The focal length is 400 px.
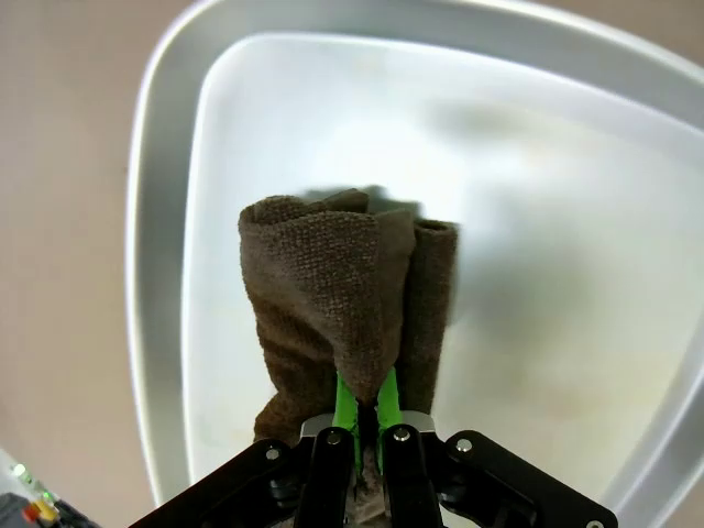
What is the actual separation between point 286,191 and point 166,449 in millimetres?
168

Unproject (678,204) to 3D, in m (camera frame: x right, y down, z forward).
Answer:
(0.133, -0.028, 0.124)

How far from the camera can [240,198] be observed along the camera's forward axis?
0.169 meters

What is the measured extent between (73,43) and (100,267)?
143 millimetres

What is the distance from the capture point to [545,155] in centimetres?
13.5

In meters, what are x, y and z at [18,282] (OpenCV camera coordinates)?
(-0.263, 0.007, 0.238)

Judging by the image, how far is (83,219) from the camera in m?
0.200

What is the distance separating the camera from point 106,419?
24.5cm

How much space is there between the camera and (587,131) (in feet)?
0.420

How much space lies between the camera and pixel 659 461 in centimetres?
14.9

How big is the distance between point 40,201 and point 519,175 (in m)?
0.281

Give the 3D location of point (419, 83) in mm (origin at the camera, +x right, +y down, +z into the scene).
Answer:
(26, -72, 139)

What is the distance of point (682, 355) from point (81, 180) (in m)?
0.328

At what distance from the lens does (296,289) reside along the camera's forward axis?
0.121 meters

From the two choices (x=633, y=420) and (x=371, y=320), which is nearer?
(x=371, y=320)

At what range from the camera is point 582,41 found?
0.349 ft

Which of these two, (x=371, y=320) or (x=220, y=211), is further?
(x=220, y=211)

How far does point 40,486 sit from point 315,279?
2.768 ft

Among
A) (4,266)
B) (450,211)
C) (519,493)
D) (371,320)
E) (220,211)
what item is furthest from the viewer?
(4,266)

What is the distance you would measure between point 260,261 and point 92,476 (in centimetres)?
32.8

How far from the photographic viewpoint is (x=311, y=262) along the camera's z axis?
11.7 centimetres

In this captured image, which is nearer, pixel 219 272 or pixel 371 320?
pixel 371 320

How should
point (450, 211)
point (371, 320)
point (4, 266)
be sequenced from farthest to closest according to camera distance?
point (4, 266)
point (450, 211)
point (371, 320)
